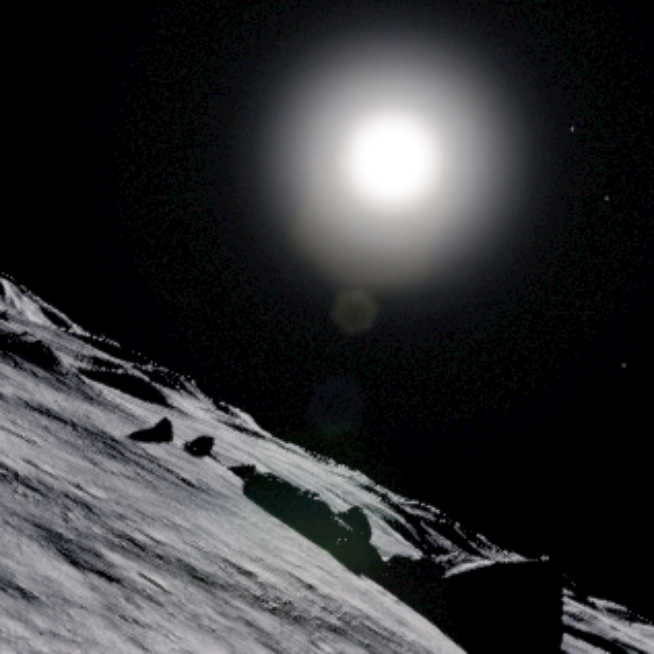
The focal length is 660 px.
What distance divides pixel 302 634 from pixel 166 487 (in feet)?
41.8

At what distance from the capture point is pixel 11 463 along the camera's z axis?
1879 cm

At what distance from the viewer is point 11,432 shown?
23.3m

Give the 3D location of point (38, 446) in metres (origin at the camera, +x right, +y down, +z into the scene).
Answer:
(-10.00, 4.25, 23.10)

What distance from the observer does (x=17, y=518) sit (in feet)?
46.1

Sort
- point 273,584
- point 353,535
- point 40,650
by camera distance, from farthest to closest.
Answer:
1. point 353,535
2. point 273,584
3. point 40,650

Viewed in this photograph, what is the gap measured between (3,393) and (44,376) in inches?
495

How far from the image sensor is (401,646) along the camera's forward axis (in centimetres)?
2027

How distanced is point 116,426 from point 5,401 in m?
9.10

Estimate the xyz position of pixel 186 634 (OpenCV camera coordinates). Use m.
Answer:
(-2.61, 5.80, 12.21)

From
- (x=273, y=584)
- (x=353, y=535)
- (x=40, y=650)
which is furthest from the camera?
(x=353, y=535)

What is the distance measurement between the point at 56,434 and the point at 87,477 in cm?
610

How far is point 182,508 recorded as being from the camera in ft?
80.8

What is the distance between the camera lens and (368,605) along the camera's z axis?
974 inches

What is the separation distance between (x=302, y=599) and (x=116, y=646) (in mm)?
10527

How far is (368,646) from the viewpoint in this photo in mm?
18071

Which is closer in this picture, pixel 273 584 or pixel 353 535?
pixel 273 584

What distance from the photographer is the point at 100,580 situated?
503 inches

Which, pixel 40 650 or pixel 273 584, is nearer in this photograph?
pixel 40 650

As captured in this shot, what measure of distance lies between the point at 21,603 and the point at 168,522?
11215 mm

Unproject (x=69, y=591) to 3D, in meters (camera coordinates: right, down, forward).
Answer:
(-4.48, 4.65, 11.47)

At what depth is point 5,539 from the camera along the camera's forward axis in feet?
40.9
